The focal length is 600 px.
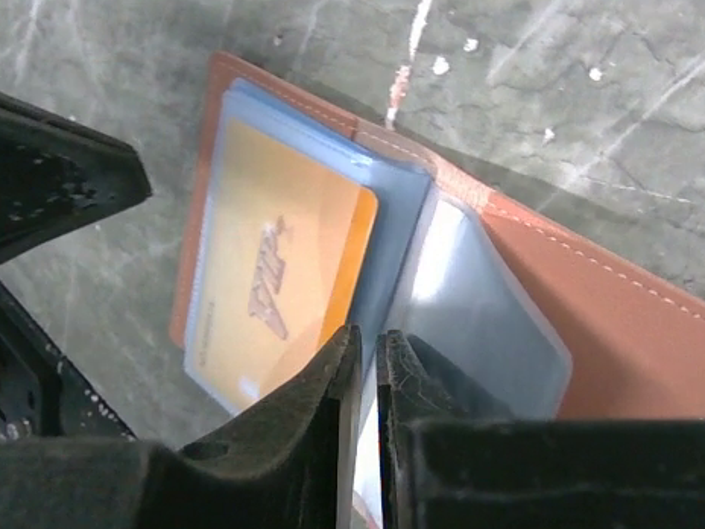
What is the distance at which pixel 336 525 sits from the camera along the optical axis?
9.1 centimetres

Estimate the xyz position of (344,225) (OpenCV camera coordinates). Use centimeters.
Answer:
(-0.2, -0.9, 14.5)

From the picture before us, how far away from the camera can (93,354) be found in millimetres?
279

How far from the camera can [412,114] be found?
14.3cm

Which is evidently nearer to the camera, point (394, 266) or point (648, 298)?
point (648, 298)

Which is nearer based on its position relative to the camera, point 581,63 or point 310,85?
point 581,63

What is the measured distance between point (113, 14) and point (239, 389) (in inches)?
5.47

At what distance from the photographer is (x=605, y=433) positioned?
0.106 ft

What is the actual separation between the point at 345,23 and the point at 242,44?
0.040 metres

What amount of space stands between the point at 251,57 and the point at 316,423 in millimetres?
122

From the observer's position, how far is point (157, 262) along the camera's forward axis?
8.99 inches

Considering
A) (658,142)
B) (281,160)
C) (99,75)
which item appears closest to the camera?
(658,142)

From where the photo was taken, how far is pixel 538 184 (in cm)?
12.5

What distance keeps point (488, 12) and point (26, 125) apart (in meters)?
0.107

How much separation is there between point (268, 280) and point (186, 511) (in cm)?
13.0

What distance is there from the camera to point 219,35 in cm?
18.1

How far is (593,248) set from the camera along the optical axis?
11.9 cm

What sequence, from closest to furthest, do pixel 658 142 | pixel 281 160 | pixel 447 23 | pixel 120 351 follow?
pixel 658 142
pixel 447 23
pixel 281 160
pixel 120 351

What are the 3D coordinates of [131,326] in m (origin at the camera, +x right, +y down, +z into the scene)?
(-0.091, 0.025, 0.252)

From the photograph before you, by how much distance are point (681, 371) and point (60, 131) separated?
14.8 centimetres

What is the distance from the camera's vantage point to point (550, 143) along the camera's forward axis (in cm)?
12.2

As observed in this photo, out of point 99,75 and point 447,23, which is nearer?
point 447,23

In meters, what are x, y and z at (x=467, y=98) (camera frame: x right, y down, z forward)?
(0.026, -0.037, 0.132)
